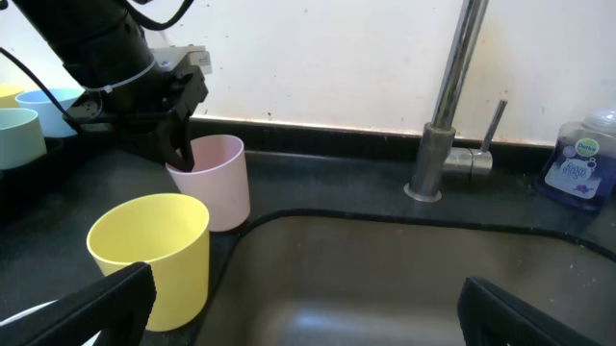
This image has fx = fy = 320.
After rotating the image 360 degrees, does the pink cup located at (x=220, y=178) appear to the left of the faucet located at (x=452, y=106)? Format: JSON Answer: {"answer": "yes"}
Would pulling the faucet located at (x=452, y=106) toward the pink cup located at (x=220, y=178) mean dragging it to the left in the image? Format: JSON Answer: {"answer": "yes"}
